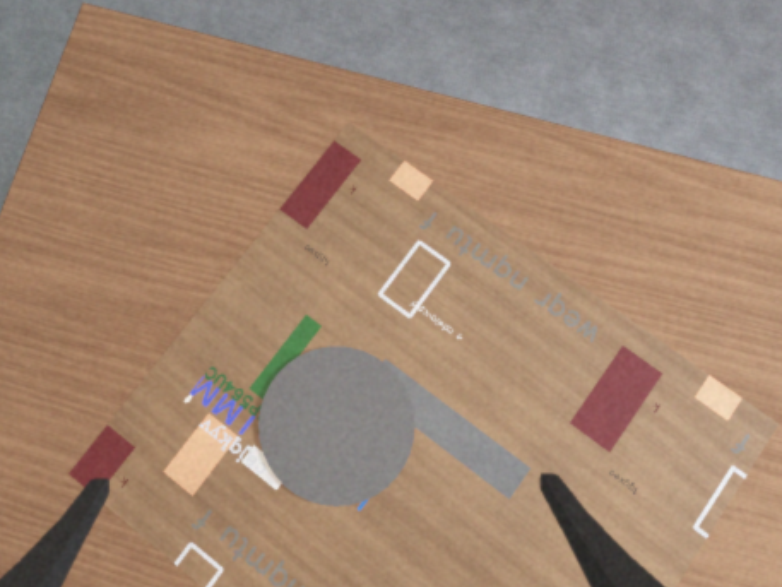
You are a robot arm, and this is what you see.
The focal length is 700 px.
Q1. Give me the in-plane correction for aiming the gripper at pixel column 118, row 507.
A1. 5.3 in left / 6.7 in down

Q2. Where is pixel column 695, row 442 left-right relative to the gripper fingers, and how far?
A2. 9.3 in right

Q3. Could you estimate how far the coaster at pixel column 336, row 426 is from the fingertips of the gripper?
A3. approx. 11.7 in

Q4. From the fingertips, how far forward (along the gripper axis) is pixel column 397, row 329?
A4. approx. 11.8 in

